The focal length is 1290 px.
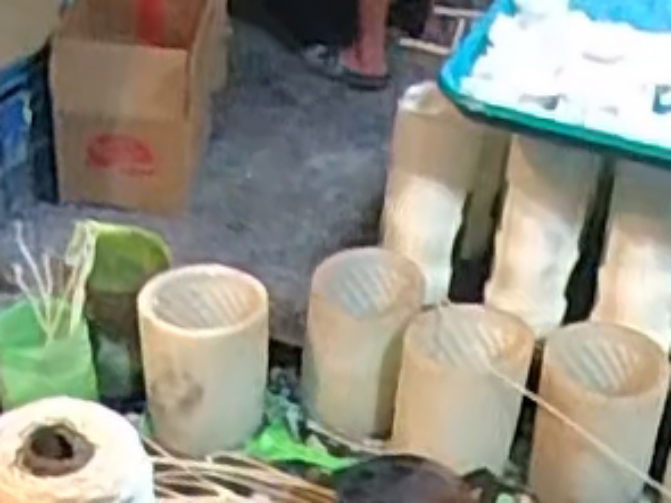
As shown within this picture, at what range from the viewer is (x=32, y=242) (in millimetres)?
2728

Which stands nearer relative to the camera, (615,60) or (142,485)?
(142,485)

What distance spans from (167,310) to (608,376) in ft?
1.056

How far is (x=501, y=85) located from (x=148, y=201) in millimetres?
1885

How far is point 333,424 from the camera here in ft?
3.281

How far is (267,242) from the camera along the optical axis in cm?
277.3

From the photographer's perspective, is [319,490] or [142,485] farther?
[319,490]

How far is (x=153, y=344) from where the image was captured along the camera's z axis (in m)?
0.929

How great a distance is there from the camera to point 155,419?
0.969 metres

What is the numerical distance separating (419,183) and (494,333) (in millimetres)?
143

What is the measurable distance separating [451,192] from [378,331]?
14.5cm

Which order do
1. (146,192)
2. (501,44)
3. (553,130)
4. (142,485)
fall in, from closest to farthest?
(142,485) → (553,130) → (501,44) → (146,192)

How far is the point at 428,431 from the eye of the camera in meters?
0.948

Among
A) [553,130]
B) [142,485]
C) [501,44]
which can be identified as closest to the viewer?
[142,485]

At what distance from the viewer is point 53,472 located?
2.288 feet

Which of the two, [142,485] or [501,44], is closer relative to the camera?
[142,485]

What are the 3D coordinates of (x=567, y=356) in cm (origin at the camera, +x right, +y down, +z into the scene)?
(16.7, 7.5, 92.5)

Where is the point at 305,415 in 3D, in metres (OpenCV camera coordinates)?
(-0.023, 0.130, 1.017)

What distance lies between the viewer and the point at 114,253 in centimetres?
102.7

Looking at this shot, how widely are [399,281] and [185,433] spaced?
19.7 cm

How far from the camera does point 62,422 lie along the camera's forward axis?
0.725 metres

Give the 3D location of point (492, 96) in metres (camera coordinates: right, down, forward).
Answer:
(0.104, -0.102, 0.865)

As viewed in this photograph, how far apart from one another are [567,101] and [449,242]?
0.683 ft
